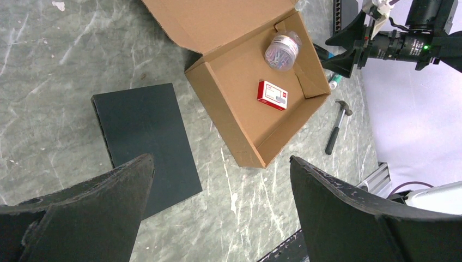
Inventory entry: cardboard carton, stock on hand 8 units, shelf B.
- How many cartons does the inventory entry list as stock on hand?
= The entry lists 8 units on hand.
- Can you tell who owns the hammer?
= No, the photo can't show that.
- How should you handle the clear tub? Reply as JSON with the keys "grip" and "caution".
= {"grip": "close the jaws gently around its sides", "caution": "avoid squeezing hard, and lift it slowly so it doesn't slip"}
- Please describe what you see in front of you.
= An open cardboard box sits on a mottled grey surface, with a clear tub and a small red and white packet inside. A flat black square lies to the left of the box and a hammer to the right. A black robotic arm reaches in from the top right, near a white surface.
- the object at [283, 47], width
I need it in cm. Number only.
= 5.7
